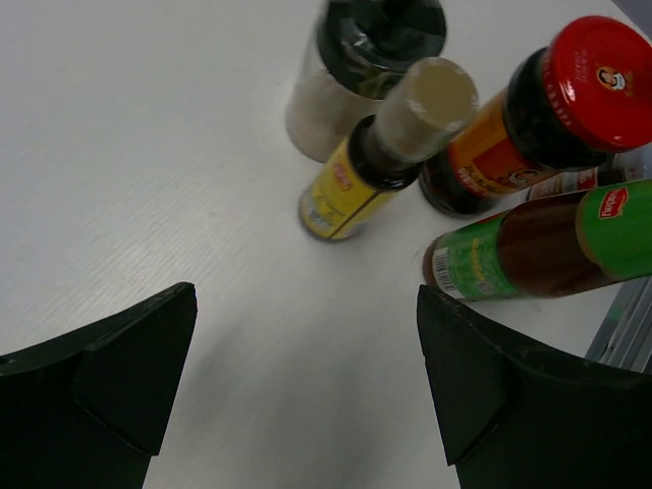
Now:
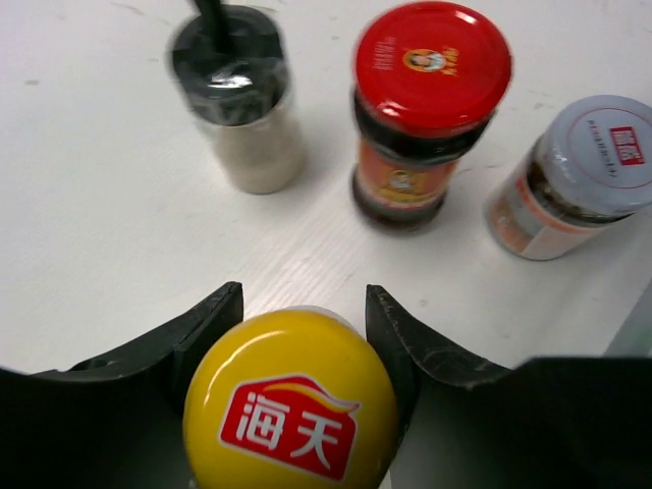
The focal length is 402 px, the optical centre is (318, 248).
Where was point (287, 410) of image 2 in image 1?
moved
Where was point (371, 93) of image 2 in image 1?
[572, 103]
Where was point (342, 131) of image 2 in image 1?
hidden
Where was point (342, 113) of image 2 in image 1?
hidden
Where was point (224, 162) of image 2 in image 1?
[320, 126]
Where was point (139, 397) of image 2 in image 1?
on the gripper
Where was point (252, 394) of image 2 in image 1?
moved
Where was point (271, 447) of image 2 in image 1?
moved
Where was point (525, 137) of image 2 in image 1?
hidden
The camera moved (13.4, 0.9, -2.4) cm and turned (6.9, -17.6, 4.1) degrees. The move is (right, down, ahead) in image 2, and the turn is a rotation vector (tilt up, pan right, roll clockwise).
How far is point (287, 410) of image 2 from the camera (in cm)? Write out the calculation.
Same point in image 1: it moved, so can't triangulate
Depth ~ 7.5 cm
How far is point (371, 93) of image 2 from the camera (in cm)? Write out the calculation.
Same point in image 1: (572, 103)
Lens distortion: small
Corrected for the turn = (572, 103) rotated by (-6.9, 17.6, -4.1) degrees = (761, 95)
Parallax in x = 761 - 371 = 390 px
Pixels from centre = 761 - 318 = 443 px
Depth = (focal length * move right - pixels from centre * move ahead) / parallax = (402 * 13.4 - 443 * (-2.4)) / 390 = (5386.8 - (-1063.2)) / 390 = 6450 / 390 = 16.5 cm
